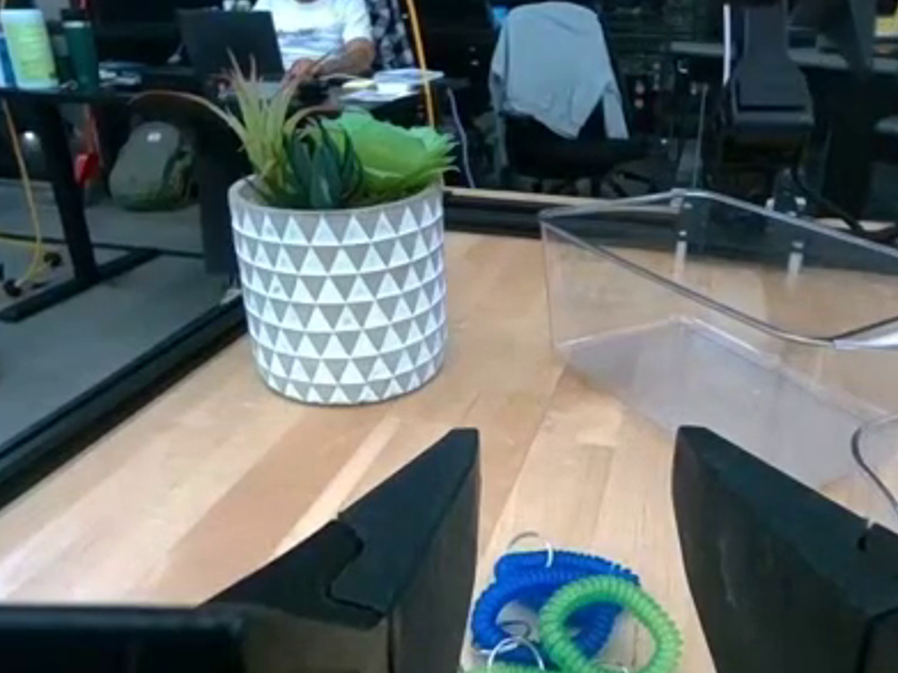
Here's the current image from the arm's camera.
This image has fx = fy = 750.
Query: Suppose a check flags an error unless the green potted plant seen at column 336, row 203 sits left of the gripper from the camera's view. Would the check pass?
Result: yes
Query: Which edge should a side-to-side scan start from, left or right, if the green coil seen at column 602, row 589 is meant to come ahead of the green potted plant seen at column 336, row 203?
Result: right
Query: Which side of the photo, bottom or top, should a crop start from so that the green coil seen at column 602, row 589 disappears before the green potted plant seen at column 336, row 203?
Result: bottom
